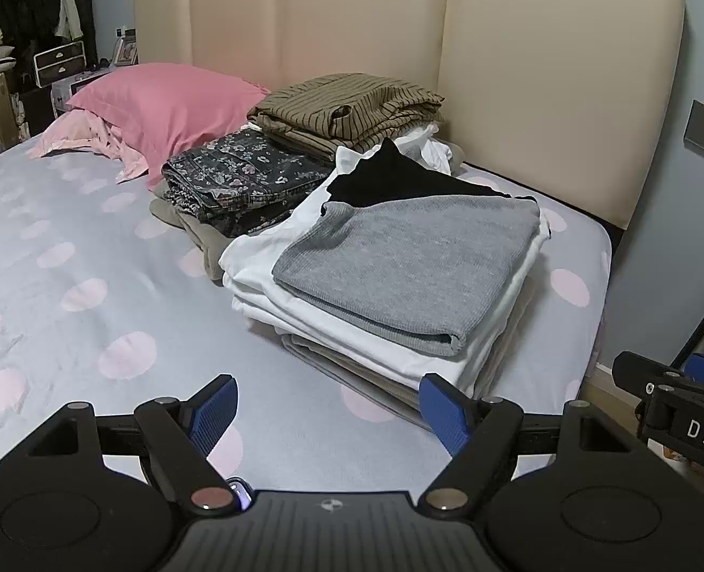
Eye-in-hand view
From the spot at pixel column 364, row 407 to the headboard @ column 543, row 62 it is 68.1 centimeters.
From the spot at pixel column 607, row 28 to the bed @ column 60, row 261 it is 102.1 centimeters.
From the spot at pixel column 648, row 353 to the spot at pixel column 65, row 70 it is 316.9 centimeters.
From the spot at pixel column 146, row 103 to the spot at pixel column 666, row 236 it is 118.6 centimeters.
